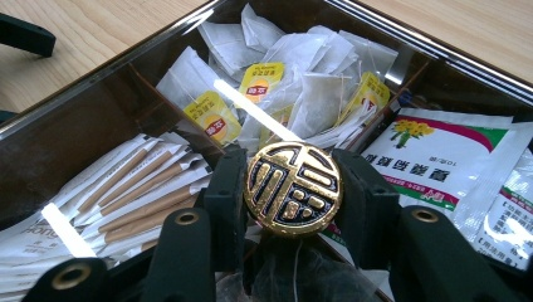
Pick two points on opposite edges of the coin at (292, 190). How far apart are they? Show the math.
Actual span ≈ 3.2 cm
Edge pixels: (292, 142), (292, 237)
Span in the image = 237 - 142 = 95 px
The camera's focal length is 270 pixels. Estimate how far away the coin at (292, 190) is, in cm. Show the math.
Distance = focal length * actual span / span in the image = 270 * 3.2 / 95 = 9.1 cm
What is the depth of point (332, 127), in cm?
15.8
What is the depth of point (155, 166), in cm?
14.5
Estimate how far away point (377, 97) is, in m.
0.174
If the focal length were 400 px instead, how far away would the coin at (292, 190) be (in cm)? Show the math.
Distance = focal length * actual span / span in the image = 400 * 3.2 / 95 = 13.5 cm
